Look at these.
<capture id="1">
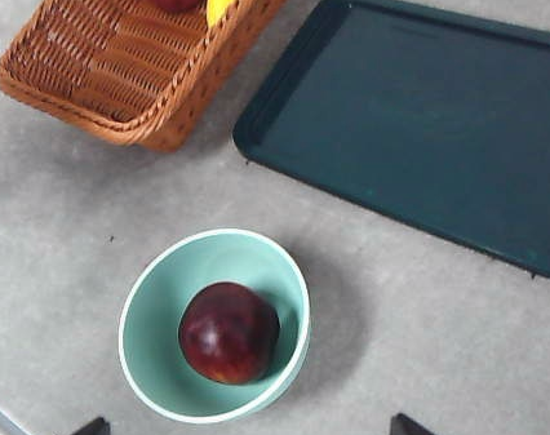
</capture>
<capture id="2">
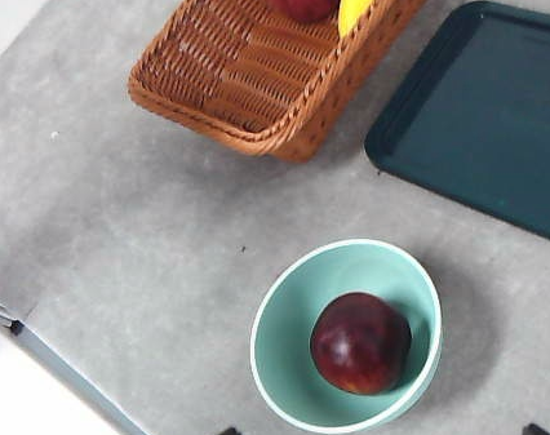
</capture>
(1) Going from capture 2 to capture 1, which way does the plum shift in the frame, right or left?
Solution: left
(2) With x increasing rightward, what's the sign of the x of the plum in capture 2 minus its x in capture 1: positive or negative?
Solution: positive
